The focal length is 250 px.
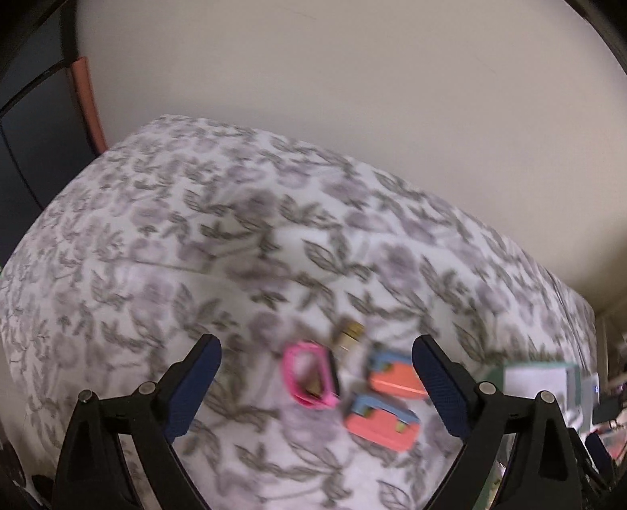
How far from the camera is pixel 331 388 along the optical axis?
0.174 m

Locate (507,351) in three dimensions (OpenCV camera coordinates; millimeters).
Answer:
(258, 123, 232)

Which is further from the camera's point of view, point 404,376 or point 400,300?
point 400,300

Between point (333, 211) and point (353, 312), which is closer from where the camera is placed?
point (353, 312)

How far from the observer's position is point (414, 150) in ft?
1.188

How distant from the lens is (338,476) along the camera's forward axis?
0.508 feet

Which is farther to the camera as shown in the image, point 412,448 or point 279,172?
point 279,172

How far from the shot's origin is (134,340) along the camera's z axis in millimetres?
206

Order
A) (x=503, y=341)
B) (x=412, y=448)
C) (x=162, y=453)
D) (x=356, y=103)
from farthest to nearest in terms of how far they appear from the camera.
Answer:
(x=356, y=103), (x=503, y=341), (x=412, y=448), (x=162, y=453)

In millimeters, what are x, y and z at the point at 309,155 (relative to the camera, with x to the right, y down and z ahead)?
(-7, -178, 415)

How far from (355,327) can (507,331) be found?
0.750ft

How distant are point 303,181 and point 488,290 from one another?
32.1 centimetres

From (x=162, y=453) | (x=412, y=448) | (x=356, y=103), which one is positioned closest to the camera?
(x=162, y=453)

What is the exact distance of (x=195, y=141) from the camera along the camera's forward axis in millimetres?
434

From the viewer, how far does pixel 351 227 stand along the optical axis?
321mm

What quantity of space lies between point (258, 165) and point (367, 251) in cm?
23.2

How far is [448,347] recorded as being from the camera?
0.235 meters

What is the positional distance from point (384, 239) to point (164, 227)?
301 mm

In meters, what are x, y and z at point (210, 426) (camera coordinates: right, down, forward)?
(-0.096, 0.156, 0.172)

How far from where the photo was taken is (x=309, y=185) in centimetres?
36.4

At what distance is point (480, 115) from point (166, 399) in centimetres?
45.0

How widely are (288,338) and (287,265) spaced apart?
8.5cm

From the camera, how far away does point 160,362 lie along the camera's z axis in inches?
7.83
